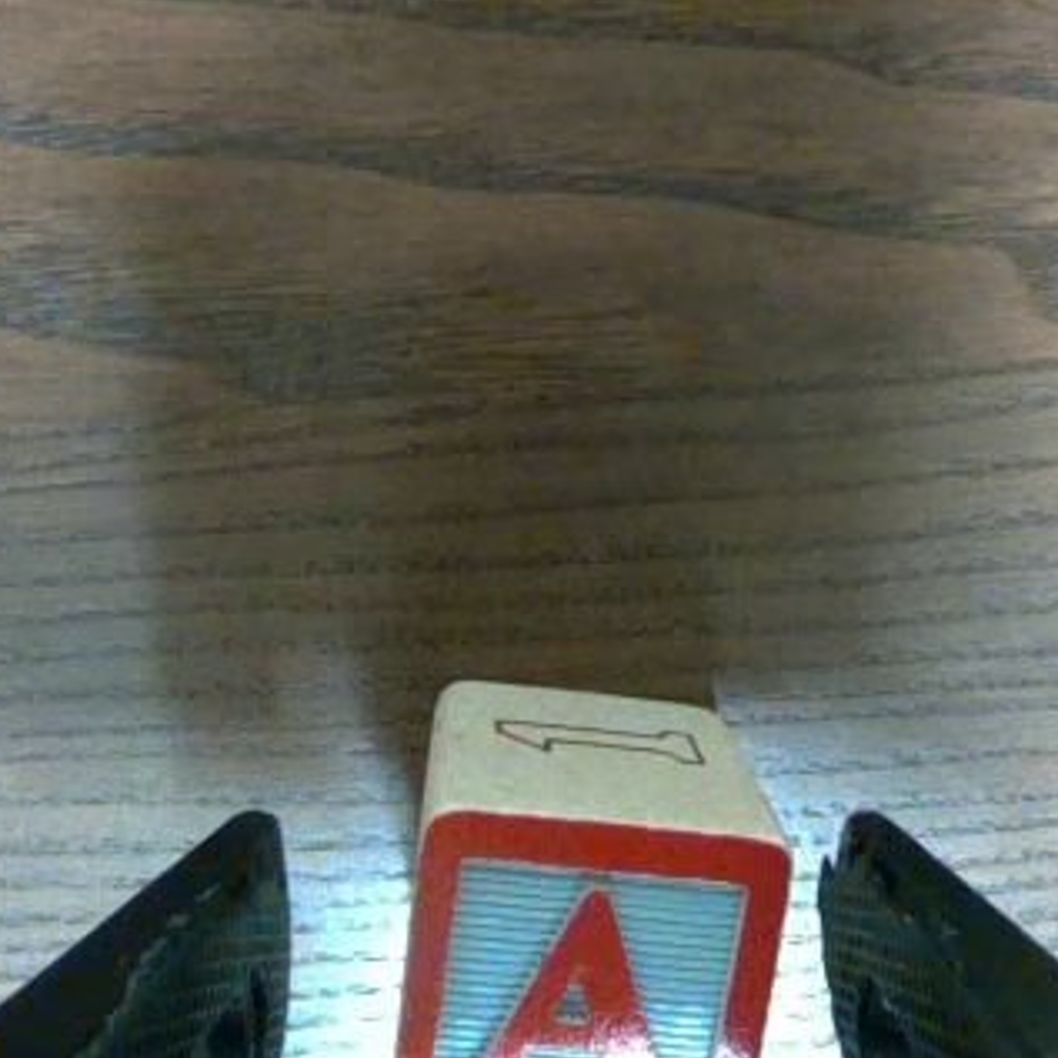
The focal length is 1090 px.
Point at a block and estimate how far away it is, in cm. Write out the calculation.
Position in the image: (602, 866)
Edge pixels: (418, 885), (780, 922)
Span in the image = sqrt((780 - 418)**2 + (922 - 885)**2) = 364 px
True span ~ 2.9 cm
Distance = focal length * true span / span in the image = 1090 * 2.9 / 364 = 8.7 cm
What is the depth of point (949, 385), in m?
0.110
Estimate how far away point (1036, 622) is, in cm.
11.4
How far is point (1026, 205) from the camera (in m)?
0.107
